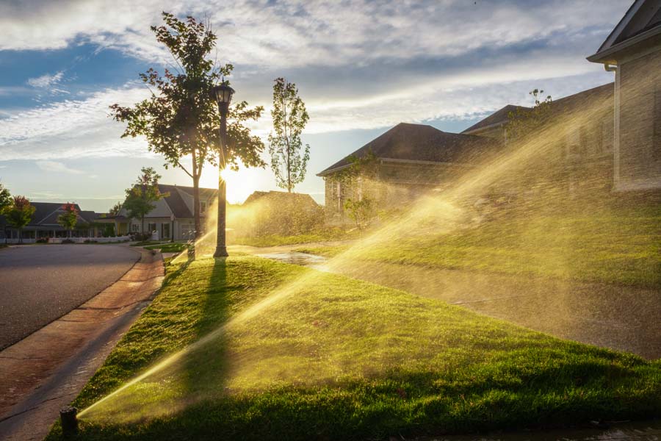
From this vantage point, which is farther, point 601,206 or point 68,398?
point 601,206

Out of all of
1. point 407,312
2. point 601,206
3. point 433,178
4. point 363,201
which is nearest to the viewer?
point 407,312

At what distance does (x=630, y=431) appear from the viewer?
9.25 feet

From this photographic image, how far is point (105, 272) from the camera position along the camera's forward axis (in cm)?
1439

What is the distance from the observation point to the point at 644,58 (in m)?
12.8

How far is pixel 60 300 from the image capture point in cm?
911

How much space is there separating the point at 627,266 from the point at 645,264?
230 mm

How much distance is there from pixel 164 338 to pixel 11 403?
1.69 meters

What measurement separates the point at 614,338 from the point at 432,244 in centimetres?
704

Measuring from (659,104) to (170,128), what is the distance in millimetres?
15898

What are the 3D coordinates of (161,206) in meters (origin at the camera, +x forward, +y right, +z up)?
(55.91, -21.51, 1.82)

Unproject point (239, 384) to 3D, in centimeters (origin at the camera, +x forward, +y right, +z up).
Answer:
(349, -73, -130)

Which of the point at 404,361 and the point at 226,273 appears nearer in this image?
the point at 404,361

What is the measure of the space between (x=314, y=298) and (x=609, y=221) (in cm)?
722

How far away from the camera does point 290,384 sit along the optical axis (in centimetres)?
340

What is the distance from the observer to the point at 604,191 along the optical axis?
1402 cm

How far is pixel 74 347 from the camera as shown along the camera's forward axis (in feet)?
19.3

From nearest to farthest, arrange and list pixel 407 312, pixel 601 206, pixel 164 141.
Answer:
pixel 407 312, pixel 601 206, pixel 164 141

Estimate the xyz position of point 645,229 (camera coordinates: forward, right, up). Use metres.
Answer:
(8.34, 5.97, -0.17)

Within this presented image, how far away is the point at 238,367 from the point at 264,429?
108 cm

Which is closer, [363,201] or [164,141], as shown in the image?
[164,141]

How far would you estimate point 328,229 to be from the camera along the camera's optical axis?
87.9 feet

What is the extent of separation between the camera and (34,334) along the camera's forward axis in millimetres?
6312
